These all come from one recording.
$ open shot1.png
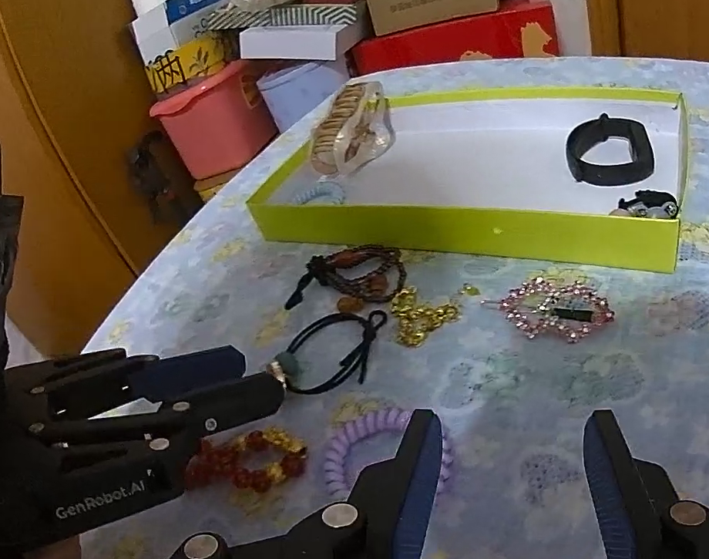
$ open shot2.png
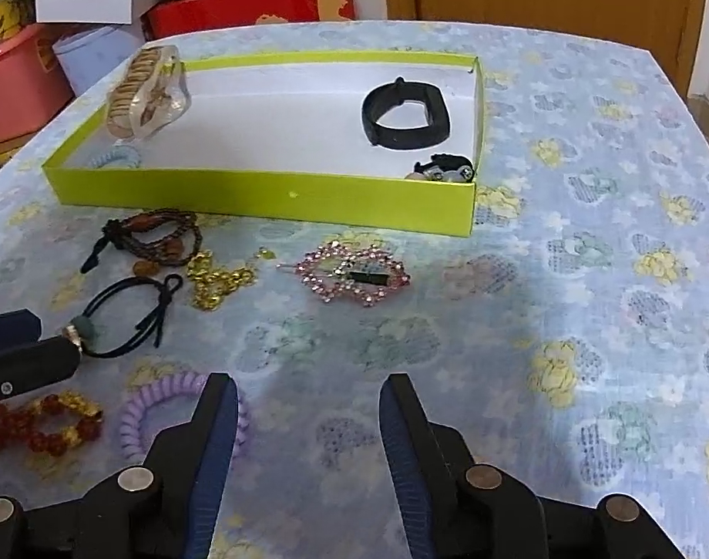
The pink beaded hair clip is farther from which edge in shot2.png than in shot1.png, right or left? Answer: Right.
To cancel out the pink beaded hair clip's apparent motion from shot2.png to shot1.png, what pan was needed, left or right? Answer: Right.
